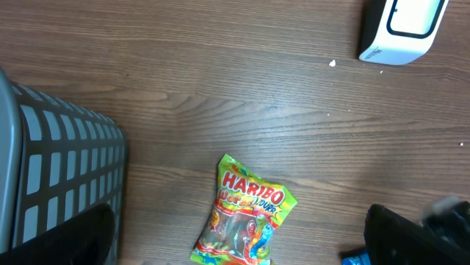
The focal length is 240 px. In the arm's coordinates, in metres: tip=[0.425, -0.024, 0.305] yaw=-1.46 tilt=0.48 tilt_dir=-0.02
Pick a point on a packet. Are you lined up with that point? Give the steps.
Packet: at (255, 202)
Where the gripper would land: (223, 156)
Gap right in the picture ≈ 0.050 m
Gap up in the picture ≈ -0.069 m
Picture right, in the arm's axes = (cos(yaw), sin(yaw)) = (cos(-1.46), sin(-1.46)) = (0.111, -0.994)
Picture up, in the arm's axes = (-sin(yaw), cos(yaw)) = (0.994, 0.111)
Move = gap right · picture right + gap up · picture up = 0.050 · (0.111, -0.994) + (-0.069) · (0.994, 0.111) = (-0.063, -0.057) m
Goal = tip + move = (0.425, -0.024) + (-0.063, -0.057) = (0.362, -0.081) m
Length of the move = √((-0.063)² + (-0.057)²) = 0.085 m
Lined up (within 0.02 m)? 0.085 ≥ 0.02, so no
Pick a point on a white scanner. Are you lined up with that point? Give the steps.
White scanner: at (402, 23)
Where the gripper would land: (223, 156)
Gap right in the picture ≈ 0.258 m
Gap up in the picture ≈ 0.204 m
Picture right, in the arm's axes = (cos(yaw), sin(yaw)) = (cos(-1.46), sin(-1.46)) = (0.111, -0.994)
Picture up, in the arm's axes = (-sin(yaw), cos(yaw)) = (0.994, 0.111)
Move = gap right · picture right + gap up · picture up = 0.258 · (0.111, -0.994) + 0.204 · (0.994, 0.111) = (0.231, -0.234) m
Goal = tip + move = (0.425, -0.024) + (0.231, -0.234) = (0.656, -0.258) m
Length of the move = √(0.231² + (-0.234)²) = 0.329 m
Lined up (within 0.02 m)? 0.329 ≥ 0.02, so no
